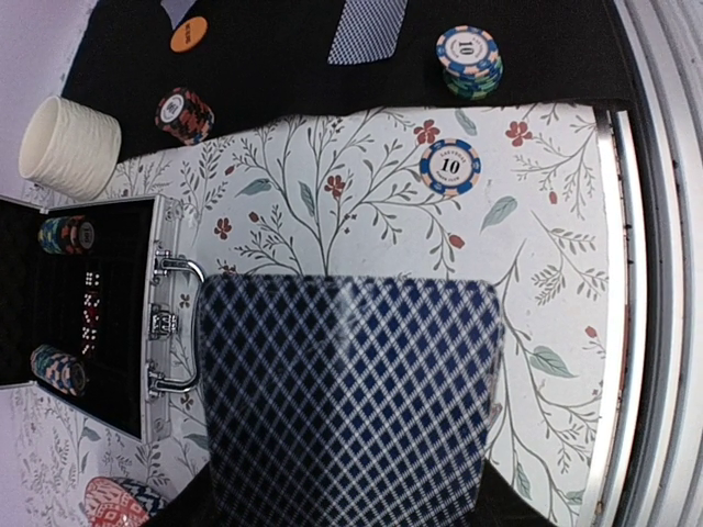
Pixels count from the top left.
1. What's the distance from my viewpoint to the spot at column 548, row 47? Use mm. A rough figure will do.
214 millimeters
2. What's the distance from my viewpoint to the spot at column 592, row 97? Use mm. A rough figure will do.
199 millimeters
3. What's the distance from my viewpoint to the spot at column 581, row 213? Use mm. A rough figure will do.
204 millimeters
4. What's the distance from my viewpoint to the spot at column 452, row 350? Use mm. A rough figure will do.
61 millimeters
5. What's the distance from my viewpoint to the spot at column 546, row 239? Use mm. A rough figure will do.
210 millimeters
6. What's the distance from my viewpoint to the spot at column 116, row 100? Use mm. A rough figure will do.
355 millimeters
